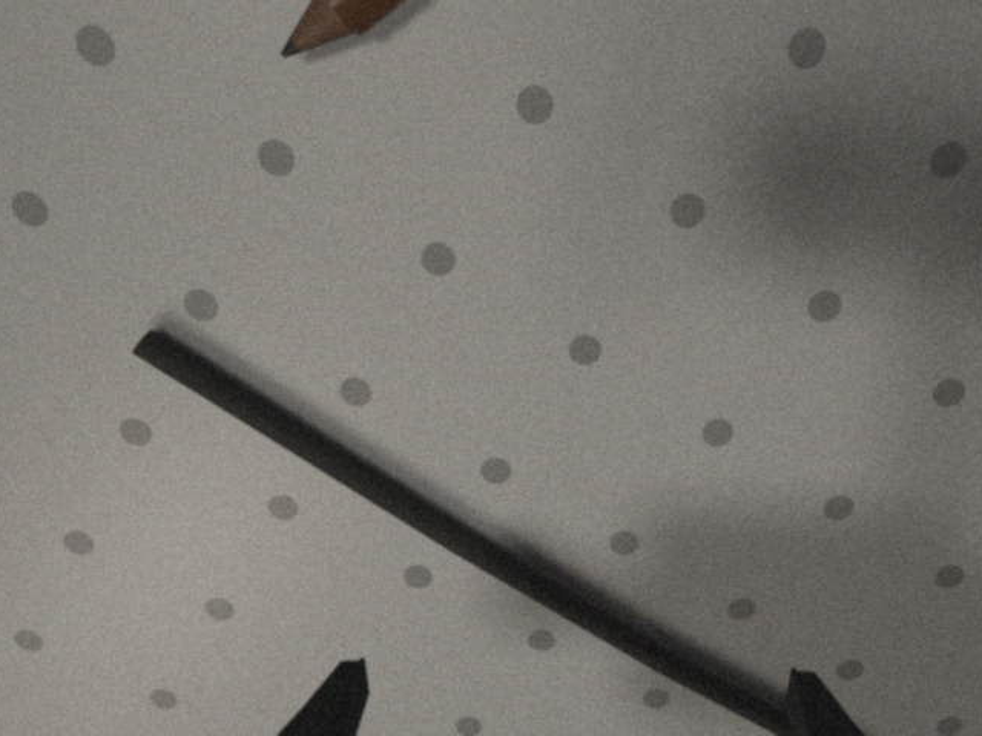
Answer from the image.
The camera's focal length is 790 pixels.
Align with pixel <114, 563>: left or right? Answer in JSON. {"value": "left"}
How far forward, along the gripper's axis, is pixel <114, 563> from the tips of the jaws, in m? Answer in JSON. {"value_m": 0.056}
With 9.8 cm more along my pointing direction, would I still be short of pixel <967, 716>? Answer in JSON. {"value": false}
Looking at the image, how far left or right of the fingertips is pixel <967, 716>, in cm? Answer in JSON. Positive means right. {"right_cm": 10.4}
